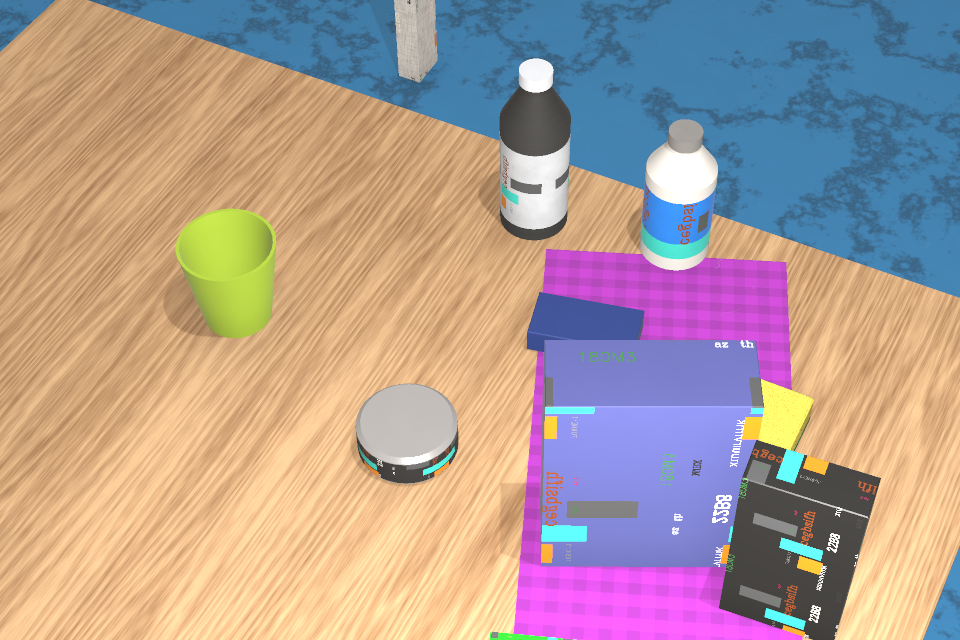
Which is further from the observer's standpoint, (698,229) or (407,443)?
(698,229)

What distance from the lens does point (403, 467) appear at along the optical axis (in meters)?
1.383

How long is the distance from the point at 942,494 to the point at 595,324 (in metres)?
0.325

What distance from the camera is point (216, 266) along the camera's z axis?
1524 millimetres

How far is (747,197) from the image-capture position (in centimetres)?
289.8

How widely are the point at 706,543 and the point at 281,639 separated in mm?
338

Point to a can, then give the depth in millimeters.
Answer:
(407, 433), 1396 millimeters

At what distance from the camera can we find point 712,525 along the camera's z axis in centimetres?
130.2

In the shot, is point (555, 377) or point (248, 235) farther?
point (248, 235)

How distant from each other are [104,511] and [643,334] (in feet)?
1.608

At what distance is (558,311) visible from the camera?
1495 mm

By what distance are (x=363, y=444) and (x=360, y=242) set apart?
0.862ft

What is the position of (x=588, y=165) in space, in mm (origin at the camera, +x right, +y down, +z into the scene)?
(189, -269, 2955)

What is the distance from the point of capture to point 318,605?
4.362 ft

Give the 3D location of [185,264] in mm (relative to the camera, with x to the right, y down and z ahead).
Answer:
(-256, -48, 1475)

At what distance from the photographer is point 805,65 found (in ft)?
10.244

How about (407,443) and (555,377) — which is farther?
(407,443)

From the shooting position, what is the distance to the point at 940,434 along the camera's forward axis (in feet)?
4.697
